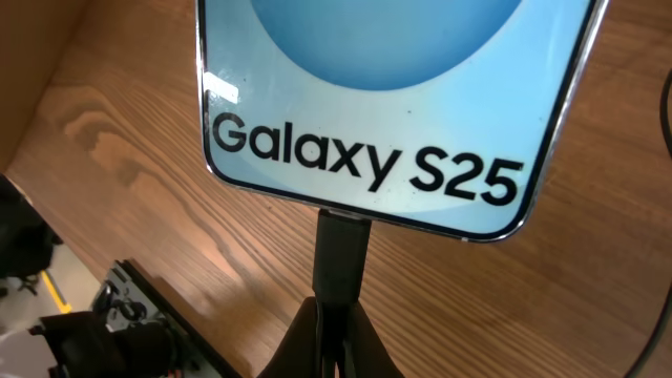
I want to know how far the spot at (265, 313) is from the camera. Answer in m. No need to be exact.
0.39 m
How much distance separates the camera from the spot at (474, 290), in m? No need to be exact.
0.31 m
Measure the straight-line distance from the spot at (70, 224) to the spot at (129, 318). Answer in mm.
248 mm
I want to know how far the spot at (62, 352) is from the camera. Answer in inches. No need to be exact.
11 in
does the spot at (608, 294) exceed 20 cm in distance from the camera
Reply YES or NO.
YES
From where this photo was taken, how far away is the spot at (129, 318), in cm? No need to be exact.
43 cm
